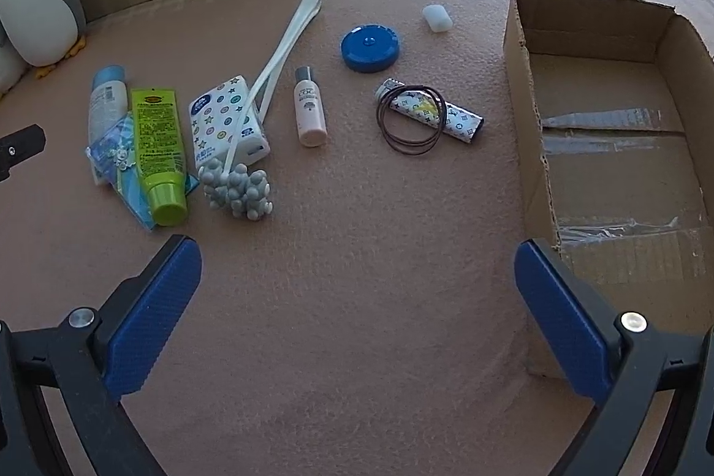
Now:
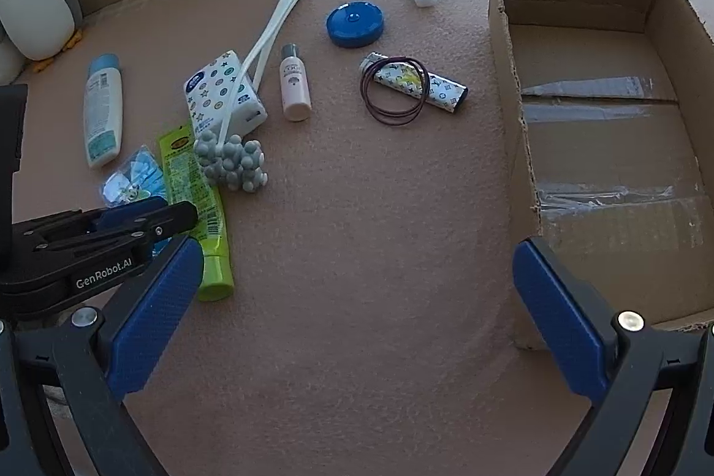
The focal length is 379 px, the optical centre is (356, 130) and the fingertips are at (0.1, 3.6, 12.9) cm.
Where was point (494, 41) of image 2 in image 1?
[510, 71]
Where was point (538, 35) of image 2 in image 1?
[552, 65]
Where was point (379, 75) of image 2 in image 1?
[396, 103]
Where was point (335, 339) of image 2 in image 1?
[354, 367]
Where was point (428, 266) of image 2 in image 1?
[447, 296]
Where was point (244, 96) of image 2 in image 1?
[248, 129]
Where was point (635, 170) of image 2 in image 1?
[643, 202]
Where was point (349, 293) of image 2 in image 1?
[368, 322]
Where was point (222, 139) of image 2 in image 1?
[227, 167]
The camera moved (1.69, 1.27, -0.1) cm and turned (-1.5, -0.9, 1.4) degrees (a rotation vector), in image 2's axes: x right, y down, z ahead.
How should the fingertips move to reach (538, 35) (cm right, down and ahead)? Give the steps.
Same point in image 1: (552, 65)
Lens distortion: too large to triangulate
Depth by eye ≈ 28.2 cm
Right of the camera ≈ 15.2 cm
Down from the camera ≈ -7.9 cm
From the fingertips = (right, down, depth) - fingertips = (15.2, -7.9, 28.2) - (0.1, 3.6, 12.9) = (15.1, -11.5, 15.3) cm
Between the fingers? no
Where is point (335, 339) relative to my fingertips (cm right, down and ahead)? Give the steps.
Same point in image 1: (354, 367)
Lens distortion: too large to triangulate
Depth by eye ≈ 19.2 cm
Right of the camera ≈ -1.2 cm
Down from the camera ≈ 11.9 cm
From the fingertips = (right, down, depth) - fingertips = (-1.2, 11.9, 19.2) - (0.1, 3.6, 12.9) = (-1.3, 8.3, 6.3) cm
Between the fingers? no
